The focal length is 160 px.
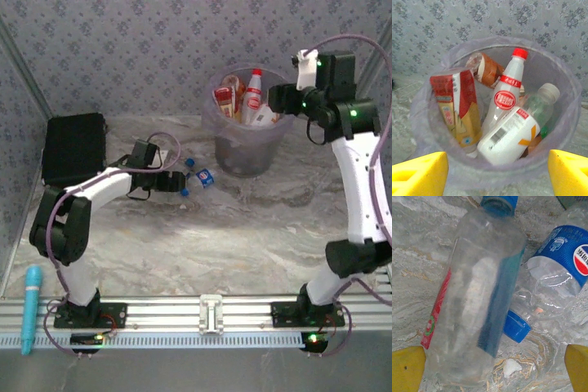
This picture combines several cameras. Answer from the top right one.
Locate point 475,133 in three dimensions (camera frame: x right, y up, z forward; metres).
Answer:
(-0.026, -0.068, 0.303)

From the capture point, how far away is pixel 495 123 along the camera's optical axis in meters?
0.314

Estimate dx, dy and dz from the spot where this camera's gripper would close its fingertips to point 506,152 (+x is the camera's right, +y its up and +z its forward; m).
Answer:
(0.020, -0.049, 0.153)

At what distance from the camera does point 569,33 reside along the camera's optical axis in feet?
1.251

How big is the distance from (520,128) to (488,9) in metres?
0.303

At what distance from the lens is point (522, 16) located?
1.245ft

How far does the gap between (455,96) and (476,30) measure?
10.29 inches

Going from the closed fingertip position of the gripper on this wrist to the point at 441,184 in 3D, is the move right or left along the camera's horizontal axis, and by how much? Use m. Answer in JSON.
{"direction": "left", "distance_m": 0.031}

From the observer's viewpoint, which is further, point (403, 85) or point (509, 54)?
point (403, 85)

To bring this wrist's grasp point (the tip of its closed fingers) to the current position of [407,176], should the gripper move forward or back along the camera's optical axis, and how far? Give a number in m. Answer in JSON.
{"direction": "back", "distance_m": 0.020}

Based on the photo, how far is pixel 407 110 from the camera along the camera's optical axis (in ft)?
2.057

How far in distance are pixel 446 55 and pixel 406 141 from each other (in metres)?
0.381

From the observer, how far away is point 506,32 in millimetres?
428

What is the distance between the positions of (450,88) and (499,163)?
0.465 feet

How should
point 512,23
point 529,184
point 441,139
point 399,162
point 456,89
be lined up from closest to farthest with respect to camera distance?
point 441,139 → point 456,89 → point 512,23 → point 529,184 → point 399,162

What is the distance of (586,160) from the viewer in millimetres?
73

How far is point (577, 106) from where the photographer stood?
0.239m

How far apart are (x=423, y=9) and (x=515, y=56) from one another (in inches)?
11.88

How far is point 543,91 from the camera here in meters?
0.300

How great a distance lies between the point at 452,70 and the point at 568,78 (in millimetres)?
206

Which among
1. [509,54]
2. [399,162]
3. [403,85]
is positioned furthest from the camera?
[403,85]

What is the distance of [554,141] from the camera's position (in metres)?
0.227

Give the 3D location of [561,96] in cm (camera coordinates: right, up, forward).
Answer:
(13.0, 0.3, 28.4)

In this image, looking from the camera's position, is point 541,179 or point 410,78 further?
point 410,78

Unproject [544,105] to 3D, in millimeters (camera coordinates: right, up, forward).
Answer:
(98, -13, 282)

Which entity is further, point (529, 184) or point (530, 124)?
point (529, 184)

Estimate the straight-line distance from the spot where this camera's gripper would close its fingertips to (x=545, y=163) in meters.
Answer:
0.147
